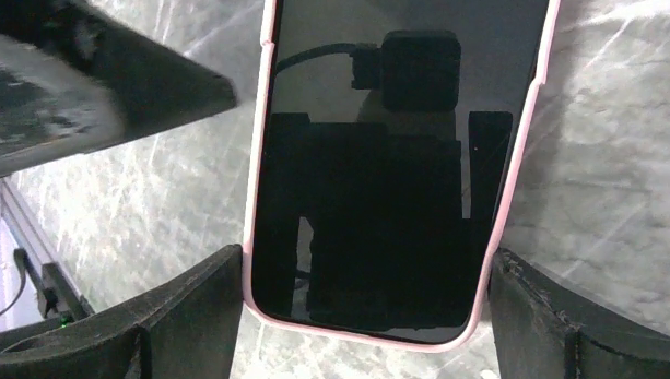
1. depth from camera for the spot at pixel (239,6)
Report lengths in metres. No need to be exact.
The spot at pixel (239,6) sits 0.24 m from the camera.
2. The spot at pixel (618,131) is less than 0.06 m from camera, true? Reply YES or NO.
NO
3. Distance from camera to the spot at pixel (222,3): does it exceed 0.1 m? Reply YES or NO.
YES
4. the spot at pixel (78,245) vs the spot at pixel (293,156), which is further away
Comparing how far the spot at pixel (78,245) and the spot at pixel (293,156) are from the camera, the farther is the spot at pixel (78,245).
